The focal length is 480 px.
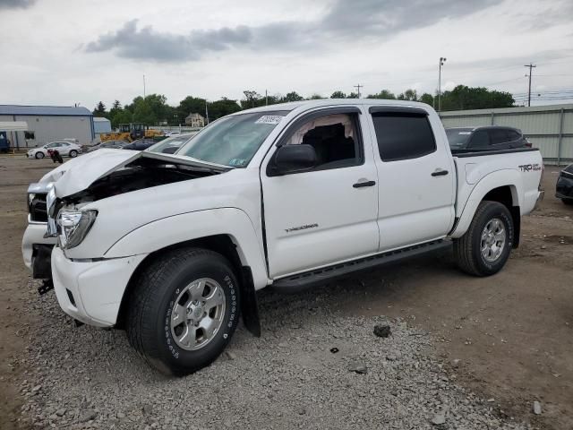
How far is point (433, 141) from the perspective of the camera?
4887mm

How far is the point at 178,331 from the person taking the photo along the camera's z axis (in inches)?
131

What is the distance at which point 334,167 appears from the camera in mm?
4062

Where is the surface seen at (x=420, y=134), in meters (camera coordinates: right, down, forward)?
(1.36, -0.81, 4.82)

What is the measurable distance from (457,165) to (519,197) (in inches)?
48.8

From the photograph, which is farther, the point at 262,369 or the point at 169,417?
the point at 262,369

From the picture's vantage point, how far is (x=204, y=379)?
339 centimetres

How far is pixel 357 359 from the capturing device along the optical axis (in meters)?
3.64

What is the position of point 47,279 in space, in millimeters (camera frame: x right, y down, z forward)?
(-2019, 542, 4027)

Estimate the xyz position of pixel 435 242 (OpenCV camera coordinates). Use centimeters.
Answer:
(156, 29, 499)

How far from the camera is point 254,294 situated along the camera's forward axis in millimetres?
3594

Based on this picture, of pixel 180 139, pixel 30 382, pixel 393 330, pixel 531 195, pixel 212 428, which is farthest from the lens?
pixel 180 139

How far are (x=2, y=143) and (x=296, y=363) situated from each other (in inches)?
2097

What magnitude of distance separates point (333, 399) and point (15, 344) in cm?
277

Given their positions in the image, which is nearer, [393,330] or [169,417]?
[169,417]

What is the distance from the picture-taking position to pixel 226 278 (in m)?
3.48

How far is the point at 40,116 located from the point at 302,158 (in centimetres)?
6687

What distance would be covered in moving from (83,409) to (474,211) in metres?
4.15

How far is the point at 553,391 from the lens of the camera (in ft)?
10.3

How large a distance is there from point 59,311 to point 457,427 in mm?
3807

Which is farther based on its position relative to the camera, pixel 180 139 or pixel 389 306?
pixel 180 139

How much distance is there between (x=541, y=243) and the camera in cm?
711

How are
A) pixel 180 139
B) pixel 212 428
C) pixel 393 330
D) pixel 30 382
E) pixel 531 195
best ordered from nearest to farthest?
1. pixel 212 428
2. pixel 30 382
3. pixel 393 330
4. pixel 531 195
5. pixel 180 139
